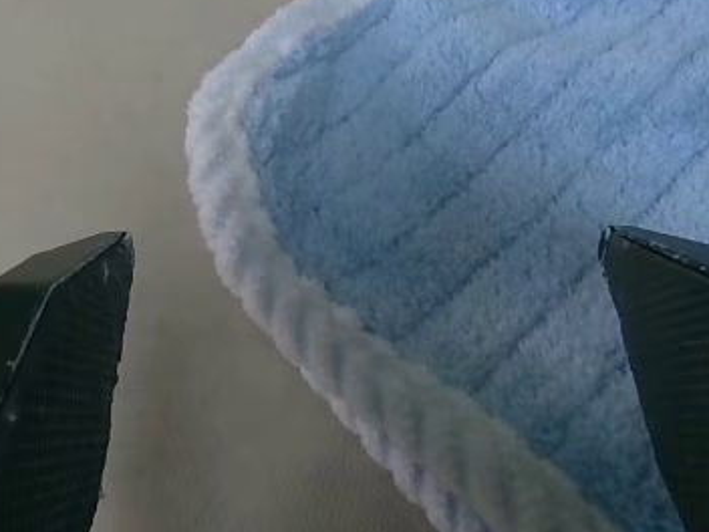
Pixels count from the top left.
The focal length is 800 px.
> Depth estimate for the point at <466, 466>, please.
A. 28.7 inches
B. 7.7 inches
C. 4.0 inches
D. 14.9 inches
C. 4.0 inches
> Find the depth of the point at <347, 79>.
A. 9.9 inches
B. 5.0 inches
B. 5.0 inches
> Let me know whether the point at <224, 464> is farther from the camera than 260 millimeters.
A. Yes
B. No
B. No
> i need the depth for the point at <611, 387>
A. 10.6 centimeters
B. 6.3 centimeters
A. 10.6 centimeters
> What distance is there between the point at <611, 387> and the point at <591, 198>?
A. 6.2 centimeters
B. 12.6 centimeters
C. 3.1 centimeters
C. 3.1 centimeters
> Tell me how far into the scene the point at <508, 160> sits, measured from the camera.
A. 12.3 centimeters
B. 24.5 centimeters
A. 12.3 centimeters
